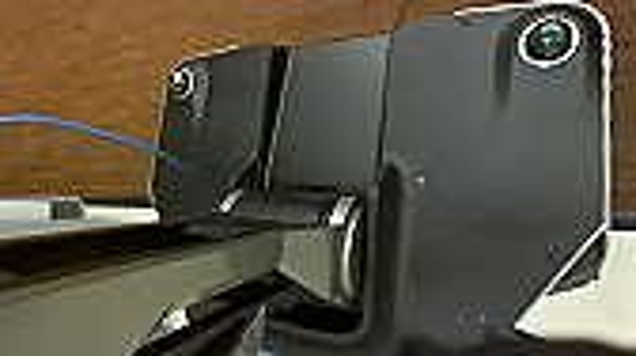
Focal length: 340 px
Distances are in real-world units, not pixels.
Q1. So how far is pixel (232, 24) from pixel (327, 282)?
A1. 31.1 in.

Q2. Let me know the depth of pixel (232, 24).
A2. 35.4 in.

Q3. Looking from the camera, how much further away is pixel (327, 282) than pixel (217, 282)?
A3. 4.6 in.

Q4. Pixel (577, 198) is further than pixel (88, 293) by how much?
A4. 7.9 in.

